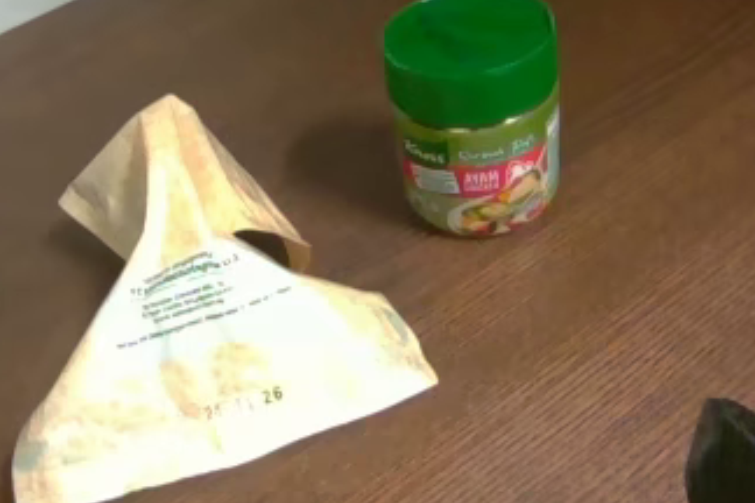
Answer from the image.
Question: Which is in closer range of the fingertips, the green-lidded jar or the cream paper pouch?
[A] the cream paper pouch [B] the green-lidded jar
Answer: A

